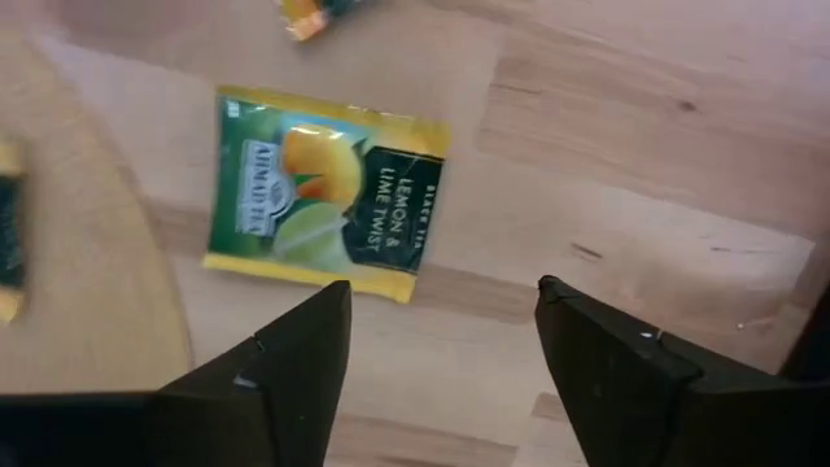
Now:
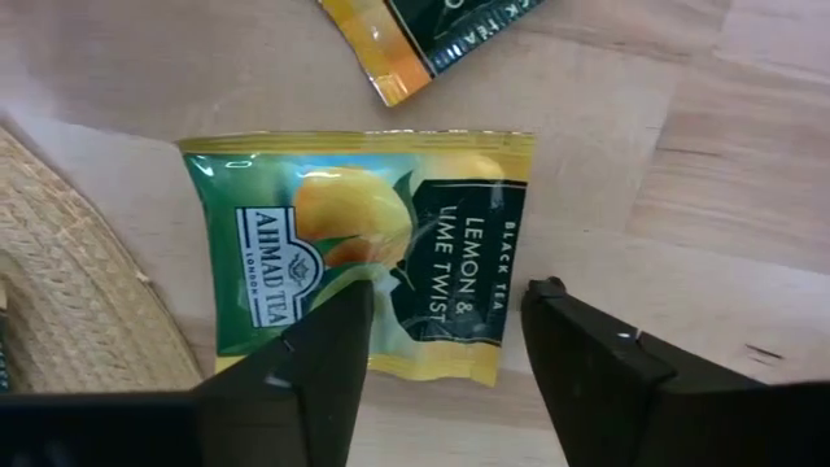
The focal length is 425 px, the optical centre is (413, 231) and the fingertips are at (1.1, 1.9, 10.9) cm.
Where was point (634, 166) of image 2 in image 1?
[478, 99]
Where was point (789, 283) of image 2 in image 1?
[599, 195]
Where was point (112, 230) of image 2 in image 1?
[103, 124]
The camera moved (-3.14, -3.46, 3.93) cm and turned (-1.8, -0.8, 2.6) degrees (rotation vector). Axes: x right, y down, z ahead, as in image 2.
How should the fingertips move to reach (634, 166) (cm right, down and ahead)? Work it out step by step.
Same point in image 1: (478, 99)
Lens distortion: small
Without the rotation = (478, 99) rotated by (1.8, 0.8, -2.6) degrees = (478, 81)
Disparity in x = 478 − 634 = -156 px
Pixels from centre = 478 − 413 = 65 px
Depth = (focal length × move right − pixels from centre × move ahead) ÷ disparity = (425 × (-3.14) − 65 × 3.93) ÷ (-156) = (-1334.5 − 255.45) ÷ (-156) = -1589.95 ÷ (-156) = 10.2 cm
Right of the camera = (x − centre x) × depth ÷ focal length = (634 − 413) × 10.2 ÷ 425 = 5.3 cm
Down from the camera = (y − centre y) × depth ÷ focal length = (166 − 231) × 10.2 ÷ 425 = -1.6 cm
Offset = (right, down, depth) − fingertips = (5.3, -1.6, 10.2) − (1.1, 1.9, 10.9) = (4.2, -3.5, -0.7) cm
Would the fingertips close on that exact spot? no
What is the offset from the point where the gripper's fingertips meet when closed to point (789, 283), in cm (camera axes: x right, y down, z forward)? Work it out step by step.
Same point in image 1: (599, 195)
Lens distortion: small
Without the rotation = (599, 195) rotated by (1.8, 0.8, -2.6) degrees = (605, 173)
Disparity in x = 605 − 789 = -184 px
Pixels from centre = 605 − 413 = 192 px
Depth = (focal length × move right − pixels from centre × move ahead) ÷ disparity = (425 × (-3.14) − 192 × 3.93) ÷ (-184) = (-1334.5 − 754.56) ÷ (-184) = -2089.06 ÷ (-184) = 11.4 cm
Right of the camera ≈ 10.3 cm
Down from the camera ≈ 1.4 cm
Offset = (right, down, depth) − fingertips = (10.3, 1.4, 11.4) − (1.1, 1.9, 10.9) = (9.2, -0.5, 0.5) cm
Would the fingertips close on that exact spot? no
